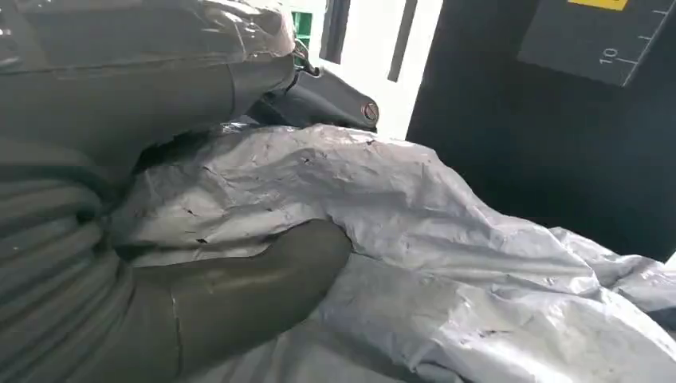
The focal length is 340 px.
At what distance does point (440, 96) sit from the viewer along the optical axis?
0.597 feet

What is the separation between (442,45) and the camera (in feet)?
0.568

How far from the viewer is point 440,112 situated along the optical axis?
0.605 feet
